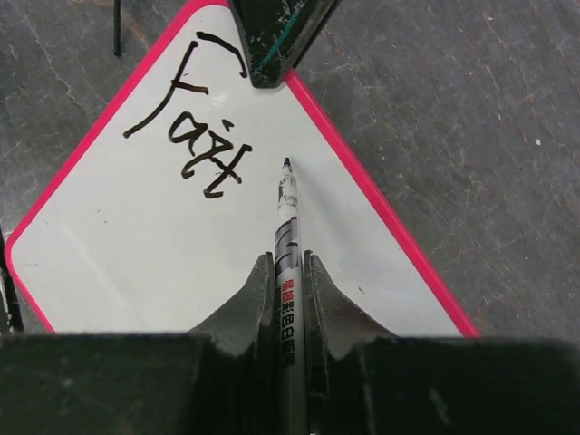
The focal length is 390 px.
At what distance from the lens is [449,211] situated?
41.1 centimetres

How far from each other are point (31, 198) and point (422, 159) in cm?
37.8

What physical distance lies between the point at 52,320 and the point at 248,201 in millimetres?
213

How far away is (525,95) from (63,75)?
19.43 inches

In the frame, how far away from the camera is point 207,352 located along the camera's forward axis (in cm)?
3.5

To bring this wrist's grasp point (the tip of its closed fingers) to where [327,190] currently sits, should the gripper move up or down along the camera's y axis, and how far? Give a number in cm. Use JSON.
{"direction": "up", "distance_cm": 3.0}

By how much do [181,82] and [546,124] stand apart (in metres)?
0.437

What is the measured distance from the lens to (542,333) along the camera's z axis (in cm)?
40.8

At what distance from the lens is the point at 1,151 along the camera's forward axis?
34.6 centimetres

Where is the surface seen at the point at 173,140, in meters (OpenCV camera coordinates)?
(-0.063, -0.042, 0.213)

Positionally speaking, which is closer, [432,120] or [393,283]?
[393,283]

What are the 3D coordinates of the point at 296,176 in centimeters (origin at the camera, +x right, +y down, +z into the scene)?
(0.3, -2.0, 18.8)

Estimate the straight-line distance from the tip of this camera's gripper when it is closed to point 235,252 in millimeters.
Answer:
75

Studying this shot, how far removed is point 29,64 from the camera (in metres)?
0.362

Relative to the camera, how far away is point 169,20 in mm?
391

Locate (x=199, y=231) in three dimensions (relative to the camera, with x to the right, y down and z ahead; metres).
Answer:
(-0.051, 0.008, 0.224)

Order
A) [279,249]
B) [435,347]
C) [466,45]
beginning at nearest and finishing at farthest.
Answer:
1. [435,347]
2. [279,249]
3. [466,45]

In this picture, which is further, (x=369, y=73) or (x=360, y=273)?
(x=369, y=73)

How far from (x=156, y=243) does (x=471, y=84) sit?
38.9cm

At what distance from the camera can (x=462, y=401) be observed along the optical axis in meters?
0.031

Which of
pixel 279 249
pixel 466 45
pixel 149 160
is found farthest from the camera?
pixel 466 45

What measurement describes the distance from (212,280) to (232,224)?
40mm

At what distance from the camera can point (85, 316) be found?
0.287 metres

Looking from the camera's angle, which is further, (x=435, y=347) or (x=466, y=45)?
(x=466, y=45)

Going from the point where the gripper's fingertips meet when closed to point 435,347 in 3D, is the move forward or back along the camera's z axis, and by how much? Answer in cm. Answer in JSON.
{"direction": "back", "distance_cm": 11.6}

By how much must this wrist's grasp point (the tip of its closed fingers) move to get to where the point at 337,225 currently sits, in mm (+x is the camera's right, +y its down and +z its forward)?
(22, -14, 37)

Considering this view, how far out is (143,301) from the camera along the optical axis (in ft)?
0.854
